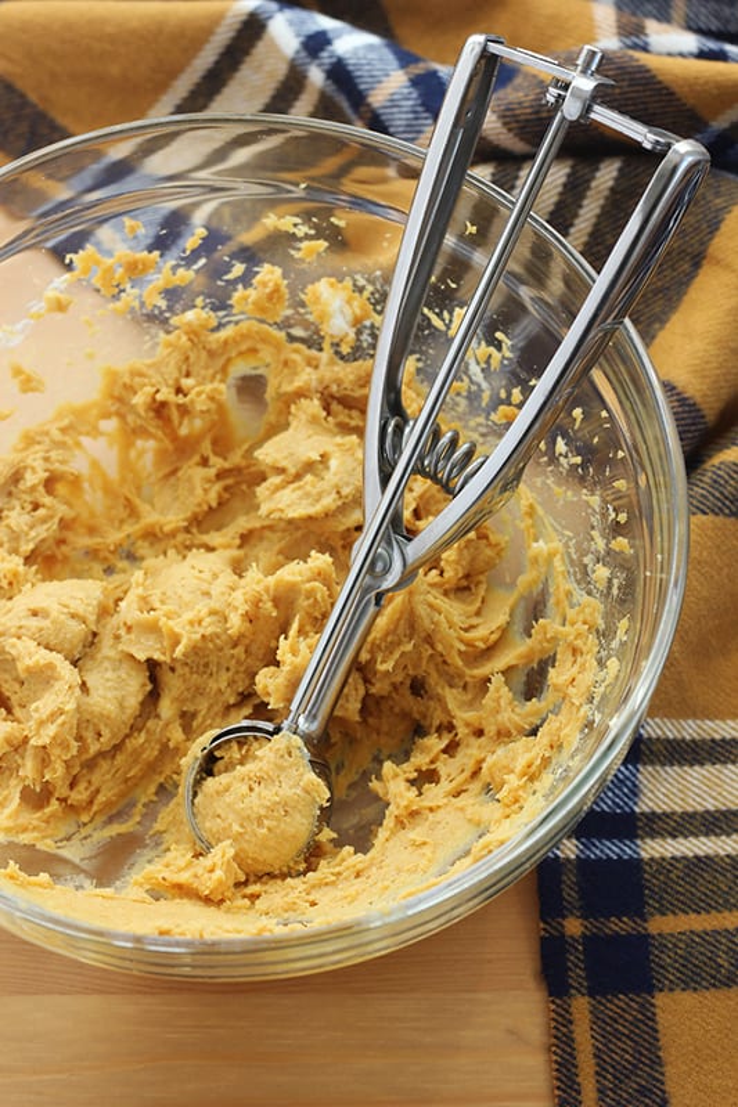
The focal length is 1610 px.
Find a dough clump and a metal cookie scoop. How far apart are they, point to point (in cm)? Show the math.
Dough clump: pixel (262, 803), depth ~ 40.7 cm
Metal cookie scoop: pixel (423, 433), depth ~ 39.4 cm
Difference across the image ~ 10.1 cm
Depth difference = 40.7 - 39.4 = 1.3 cm
Straight-line distance = sqrt(difference across the image**2 + depth difference**2) = sqrt(10.1**2 + 1.3**2) = 10.2 cm
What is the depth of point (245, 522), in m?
0.465
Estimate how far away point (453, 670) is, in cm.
43.8
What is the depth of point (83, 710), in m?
0.423
